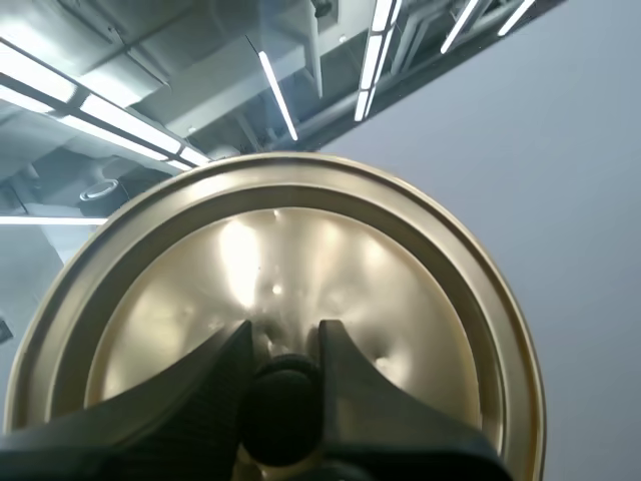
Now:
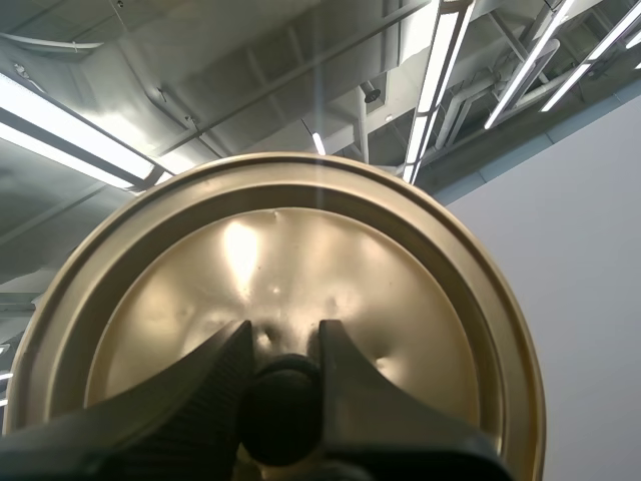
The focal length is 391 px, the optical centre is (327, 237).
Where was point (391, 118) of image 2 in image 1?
[344, 39]
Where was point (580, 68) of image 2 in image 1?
out of view
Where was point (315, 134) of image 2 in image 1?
[262, 53]
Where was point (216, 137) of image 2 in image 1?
[148, 54]
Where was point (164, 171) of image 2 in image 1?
[90, 93]
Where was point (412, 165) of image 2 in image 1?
[366, 91]
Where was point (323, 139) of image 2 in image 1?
[271, 61]
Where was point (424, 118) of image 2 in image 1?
[378, 38]
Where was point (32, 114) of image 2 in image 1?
out of view
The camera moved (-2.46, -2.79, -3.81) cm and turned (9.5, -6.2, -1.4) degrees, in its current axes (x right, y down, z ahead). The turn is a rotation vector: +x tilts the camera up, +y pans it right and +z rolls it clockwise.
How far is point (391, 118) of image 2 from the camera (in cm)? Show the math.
In image 1: (344, 39)
Lens distortion: small
With the camera's turn undone = (344, 39) rotated by (-9.5, 6.2, 1.4) degrees = (388, 114)
Shift in y = 114 - 118 = -4 px, too small to triangulate
Depth by eye ≈ 287.3 cm
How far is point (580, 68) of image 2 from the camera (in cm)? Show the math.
In image 1: out of view, so can't triangulate
Depth by eye ≈ 274.3 cm
